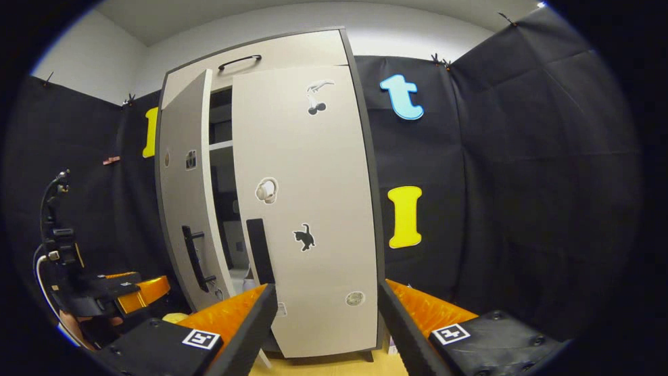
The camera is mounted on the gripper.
Query: How much distance separates the camera from pixel (265, 143)? No need to be exact. Use a full sentence.
Result: The distance from the camera to pixel (265, 143) comes out to 406mm.
Query: How much distance separates the camera from the black handle at (238, 62)? No need to be exact. Use a full sentence.
Result: The distance from the camera to the black handle at (238, 62) comes out to 416mm.
Query: How much distance separates the camera from pixel (416, 99)? No need to be exact. Use a full sentence.
Result: The distance from the camera to pixel (416, 99) comes out to 991mm.
Query: How much distance separates the camera from pixel (217, 141)? No need to be exact. Use a full sentence.
Result: The distance from the camera to pixel (217, 141) comes out to 698mm.
Query: How much distance separates the camera from pixel (165, 197)? No need to be exact. Use a full sentence.
Result: The distance from the camera to pixel (165, 197) comes out to 399mm.
